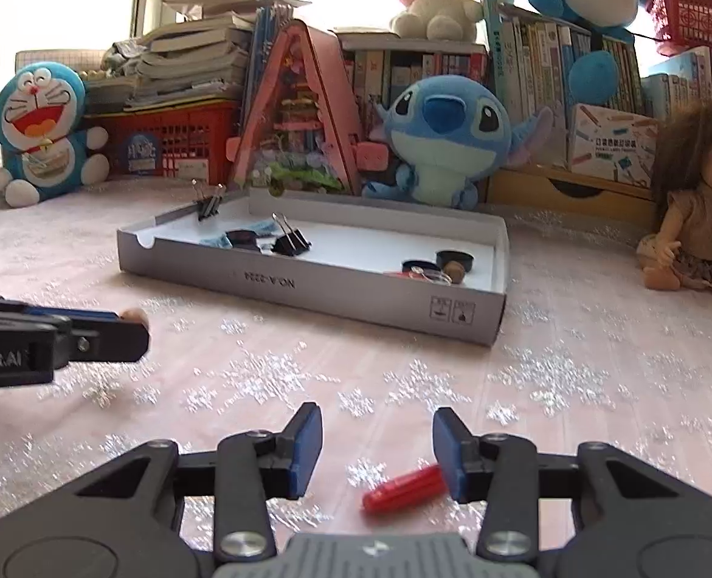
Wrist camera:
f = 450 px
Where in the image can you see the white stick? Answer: This image doesn't seem to have a white stick in it.
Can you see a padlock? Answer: no
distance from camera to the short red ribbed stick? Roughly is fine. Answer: about 15 cm
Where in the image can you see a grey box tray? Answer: (323, 295)
